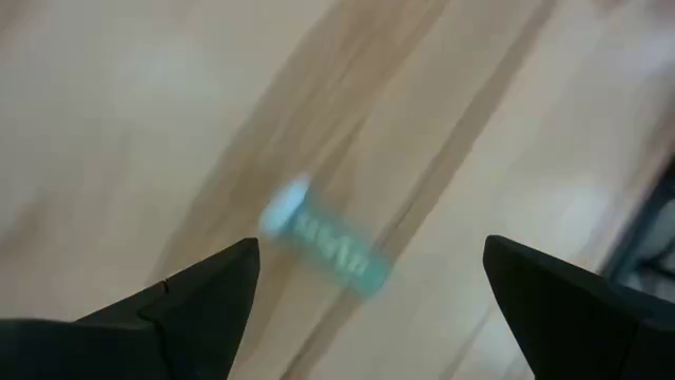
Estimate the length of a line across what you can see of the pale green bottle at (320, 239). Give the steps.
True size ≈ 7.5 cm
Endpoints: (274, 195), (376, 293)
Size in the image = √((376 − 274)² + (293 − 195)²) = 141 px
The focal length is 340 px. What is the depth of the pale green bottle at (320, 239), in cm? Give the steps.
Depth = focal length × true size / size in the image = 340 × 7.5 / 141 = 18.1 cm
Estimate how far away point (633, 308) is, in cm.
6.1
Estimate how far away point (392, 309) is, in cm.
18.6
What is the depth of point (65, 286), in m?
0.145
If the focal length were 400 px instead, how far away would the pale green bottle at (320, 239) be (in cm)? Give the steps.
Depth = focal length × true size / size in the image = 400 × 7.5 / 141 = 21.3 cm
